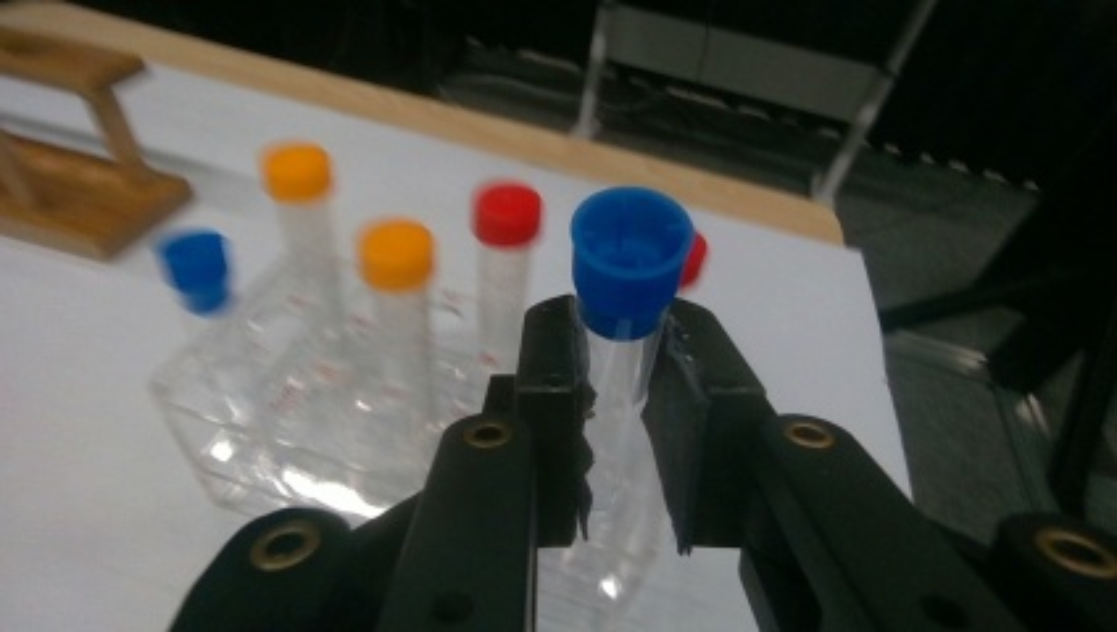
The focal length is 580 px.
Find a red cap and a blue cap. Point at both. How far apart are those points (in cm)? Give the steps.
Red cap: at (507, 204), depth ~ 16.3 cm
Blue cap: at (630, 227), depth ~ 7.2 cm
Gap across the image ~ 3.1 cm
Depth gap = 16.3 - 7.2 = 9.1 cm
Straight-line distance = sqrt(gap across the image**2 + depth gap**2) = sqrt(3.1**2 + 9.1**2) = 9.6 cm
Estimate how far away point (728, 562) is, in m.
0.228
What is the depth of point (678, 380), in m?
0.083
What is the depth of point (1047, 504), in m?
1.034
